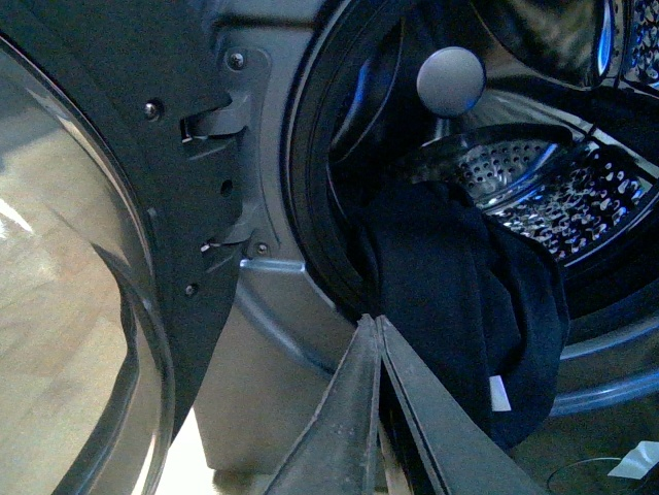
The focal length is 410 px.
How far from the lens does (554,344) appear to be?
0.375 m

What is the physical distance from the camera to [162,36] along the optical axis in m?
0.202

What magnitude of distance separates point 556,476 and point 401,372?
0.572 m

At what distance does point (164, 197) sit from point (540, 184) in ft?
2.247

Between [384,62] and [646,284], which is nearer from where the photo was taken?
[646,284]

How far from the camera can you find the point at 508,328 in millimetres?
366

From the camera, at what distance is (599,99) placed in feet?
2.135

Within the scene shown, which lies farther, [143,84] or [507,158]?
[507,158]

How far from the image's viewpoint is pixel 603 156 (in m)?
0.638

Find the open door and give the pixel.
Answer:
(72, 310)

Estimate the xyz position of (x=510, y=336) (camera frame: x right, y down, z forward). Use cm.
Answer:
(16.2, 7.4, 36.6)

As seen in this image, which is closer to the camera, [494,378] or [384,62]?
[494,378]

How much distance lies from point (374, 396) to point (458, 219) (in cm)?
38.5

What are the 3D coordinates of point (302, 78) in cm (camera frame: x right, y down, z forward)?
(-1.8, -11.5, 27.0)

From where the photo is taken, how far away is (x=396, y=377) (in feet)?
0.250

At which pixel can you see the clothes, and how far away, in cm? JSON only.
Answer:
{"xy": [453, 299], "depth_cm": 36.6}

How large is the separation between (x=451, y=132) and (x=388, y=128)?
114 mm

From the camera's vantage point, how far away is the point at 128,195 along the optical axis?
20.8 cm

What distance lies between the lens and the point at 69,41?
16.5 cm
